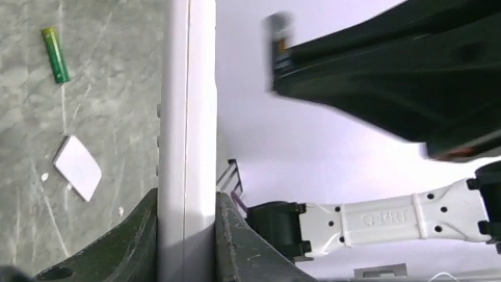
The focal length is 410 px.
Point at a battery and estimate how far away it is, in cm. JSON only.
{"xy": [49, 33], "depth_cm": 31.2}
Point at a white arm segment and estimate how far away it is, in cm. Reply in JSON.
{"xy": [449, 211], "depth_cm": 43.5}
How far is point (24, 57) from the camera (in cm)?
29.1
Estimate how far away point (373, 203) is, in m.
0.472
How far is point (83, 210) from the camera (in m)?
0.330
